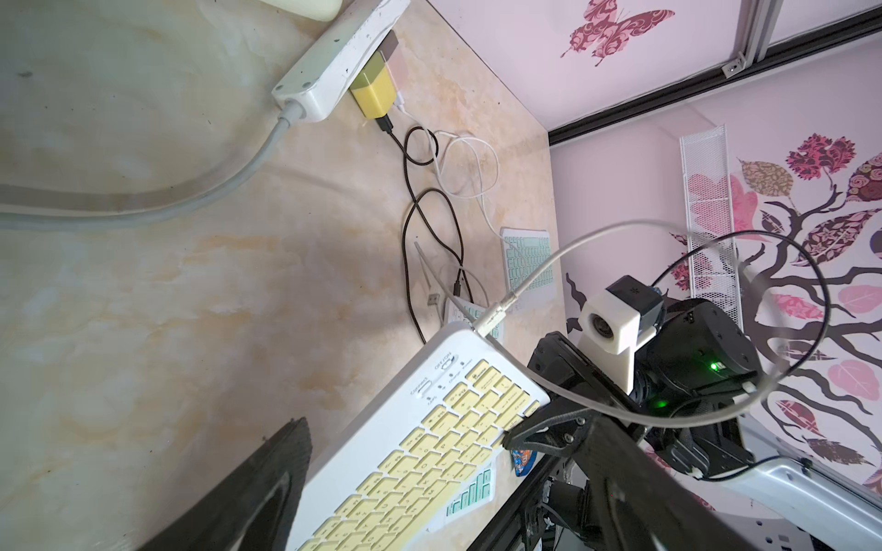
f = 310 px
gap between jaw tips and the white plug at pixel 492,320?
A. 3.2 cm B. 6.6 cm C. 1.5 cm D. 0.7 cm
B. 6.6 cm
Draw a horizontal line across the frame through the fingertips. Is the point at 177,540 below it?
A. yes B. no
A. yes
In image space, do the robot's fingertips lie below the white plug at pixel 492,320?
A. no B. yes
B. yes
